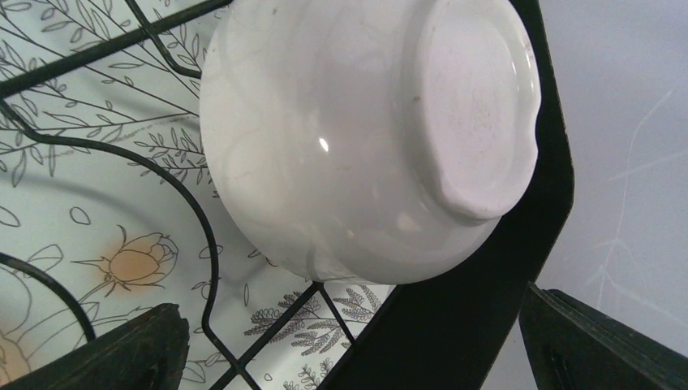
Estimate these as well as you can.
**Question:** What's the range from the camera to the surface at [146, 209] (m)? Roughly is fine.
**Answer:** 0.11 meters

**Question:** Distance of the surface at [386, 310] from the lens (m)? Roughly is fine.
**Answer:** 0.17 meters

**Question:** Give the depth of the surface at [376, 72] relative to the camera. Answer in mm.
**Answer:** 73 millimeters

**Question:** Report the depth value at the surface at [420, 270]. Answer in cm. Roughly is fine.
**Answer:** 9 centimeters

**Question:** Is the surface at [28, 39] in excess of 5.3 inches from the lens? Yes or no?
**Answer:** No

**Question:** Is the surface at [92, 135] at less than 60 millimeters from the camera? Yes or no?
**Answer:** No

